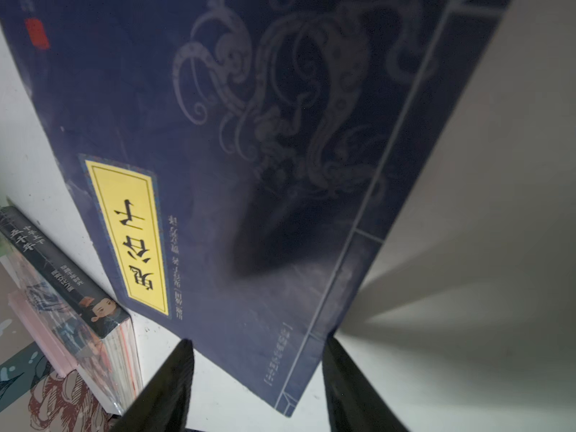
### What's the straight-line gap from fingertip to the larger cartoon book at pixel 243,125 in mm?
78

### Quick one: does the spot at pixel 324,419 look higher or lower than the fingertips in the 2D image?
lower

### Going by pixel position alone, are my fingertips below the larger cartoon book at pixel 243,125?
yes

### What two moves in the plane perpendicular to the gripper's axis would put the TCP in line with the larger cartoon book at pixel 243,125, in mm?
left by 3; up by 77

